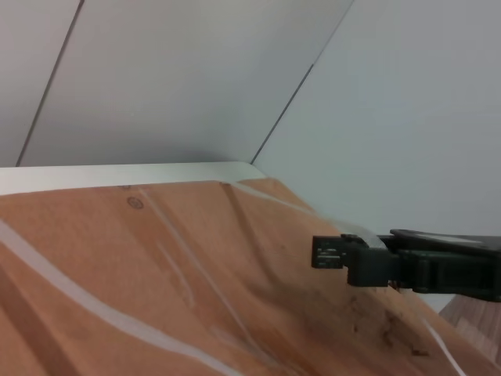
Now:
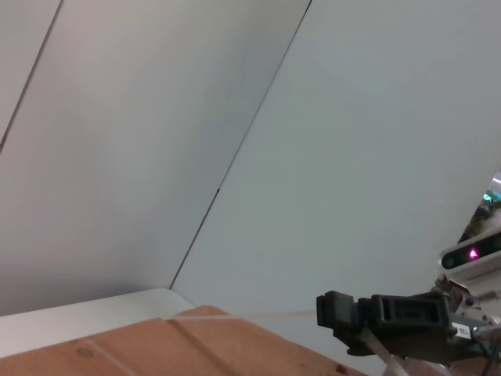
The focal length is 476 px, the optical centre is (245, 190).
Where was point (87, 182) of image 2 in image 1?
[178, 35]
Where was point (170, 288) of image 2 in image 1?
[251, 163]
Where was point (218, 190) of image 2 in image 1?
[312, 65]
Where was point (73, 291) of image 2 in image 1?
[157, 151]
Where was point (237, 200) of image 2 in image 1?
[334, 76]
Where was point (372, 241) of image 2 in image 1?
[488, 136]
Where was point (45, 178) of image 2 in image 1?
[136, 23]
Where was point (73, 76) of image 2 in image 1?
out of view
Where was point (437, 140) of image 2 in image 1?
out of view
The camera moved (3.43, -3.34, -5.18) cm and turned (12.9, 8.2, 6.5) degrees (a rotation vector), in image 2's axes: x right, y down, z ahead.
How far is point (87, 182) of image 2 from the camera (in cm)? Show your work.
In image 1: (178, 35)
Lens distortion: small
Without the rotation = (178, 35) rotated by (-12.9, -8.2, -6.5) degrees = (100, 156)
Disparity in y = 156 − 182 = -26 px
Pixels from centre = 156 − 190 = -34 px
Depth = (focal length × move down − pixels from centre × move ahead) / disparity = (476 × (-3.34) − (-34) × (-5.18)) / (-26) = (-1589.84 − 176.12) / (-26) = -1765.96 / (-26) = 67.9 cm
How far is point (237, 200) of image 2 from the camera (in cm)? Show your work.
In image 1: (334, 76)
Lens distortion: small
Without the rotation = (334, 76) rotated by (-12.9, -8.2, -6.5) degrees = (256, 181)
Disparity in x = 256 − 237 = 19 px
Pixels from centre = 256 − 245 = 11 px
Depth = (focal length × move right − pixels from centre × move ahead) / disparity = (476 × 3.43 − 11 × (-5.18)) / 19 = (1632.68 − (-56.98)) / 19 = 1689.66 / 19 = 88.9 cm
